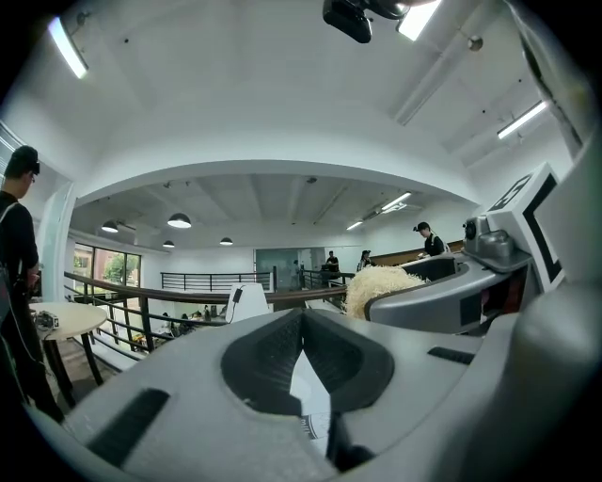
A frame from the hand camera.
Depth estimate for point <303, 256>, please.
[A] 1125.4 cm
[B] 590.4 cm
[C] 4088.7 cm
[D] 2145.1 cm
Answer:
B
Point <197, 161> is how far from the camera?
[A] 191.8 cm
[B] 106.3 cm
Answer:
B
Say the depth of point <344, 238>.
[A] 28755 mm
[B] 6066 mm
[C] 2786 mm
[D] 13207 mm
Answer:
B
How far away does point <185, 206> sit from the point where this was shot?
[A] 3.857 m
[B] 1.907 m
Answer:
A
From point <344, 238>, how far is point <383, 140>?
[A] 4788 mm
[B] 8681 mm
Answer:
A
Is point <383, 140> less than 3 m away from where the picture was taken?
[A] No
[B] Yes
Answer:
B
